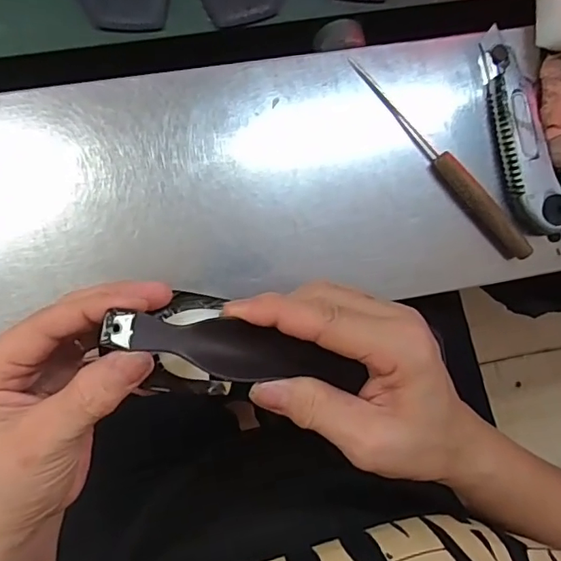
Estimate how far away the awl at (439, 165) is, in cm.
39.3
